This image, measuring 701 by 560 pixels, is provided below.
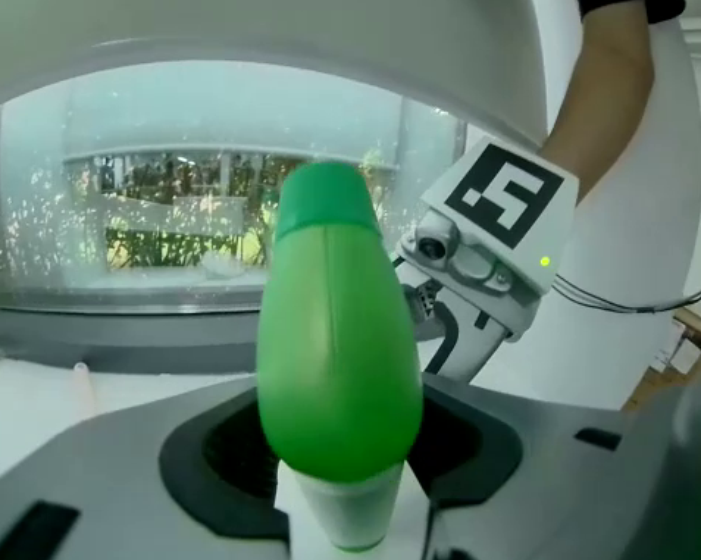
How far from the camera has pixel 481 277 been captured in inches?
4.55

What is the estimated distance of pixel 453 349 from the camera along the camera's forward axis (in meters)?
0.124

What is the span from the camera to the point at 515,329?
109mm

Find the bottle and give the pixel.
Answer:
(337,334)

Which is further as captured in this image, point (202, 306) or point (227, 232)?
point (227, 232)

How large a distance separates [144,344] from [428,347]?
400 millimetres

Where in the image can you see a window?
[166, 216]

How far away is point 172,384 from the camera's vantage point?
20.9cm

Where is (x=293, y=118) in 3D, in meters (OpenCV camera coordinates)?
(-0.119, -0.339, 0.390)

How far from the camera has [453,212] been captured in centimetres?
11.8

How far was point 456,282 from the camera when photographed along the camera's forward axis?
129mm

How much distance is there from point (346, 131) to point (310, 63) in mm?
401

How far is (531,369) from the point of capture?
319 millimetres

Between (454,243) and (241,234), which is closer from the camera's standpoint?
(454,243)

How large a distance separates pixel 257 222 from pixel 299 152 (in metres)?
0.186

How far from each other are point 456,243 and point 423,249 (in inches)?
0.78

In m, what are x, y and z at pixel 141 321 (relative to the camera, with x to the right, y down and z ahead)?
(-0.281, 0.060, 0.230)

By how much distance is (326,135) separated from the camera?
0.427m

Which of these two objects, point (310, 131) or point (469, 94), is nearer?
point (469, 94)
